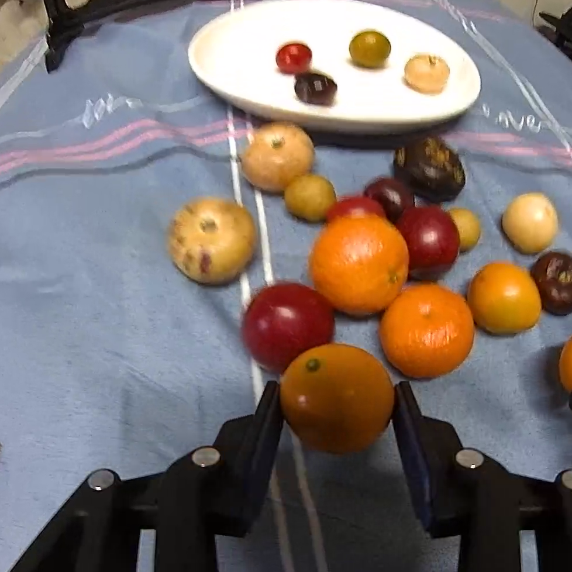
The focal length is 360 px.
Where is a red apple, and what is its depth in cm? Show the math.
Location: (287, 325)
Edges: (246, 347), (324, 297)
Apparent size = √((324 - 246)² + (347 - 297)²) = 93 px
True size ≈ 3.9 cm
Distance = focal length × true size / apparent size = 360 × 3.9 / 93 = 15.1 cm
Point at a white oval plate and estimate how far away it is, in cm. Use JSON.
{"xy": [231, 52], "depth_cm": 26.6}
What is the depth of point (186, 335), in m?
0.165
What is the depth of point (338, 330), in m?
0.178
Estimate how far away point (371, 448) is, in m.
0.153
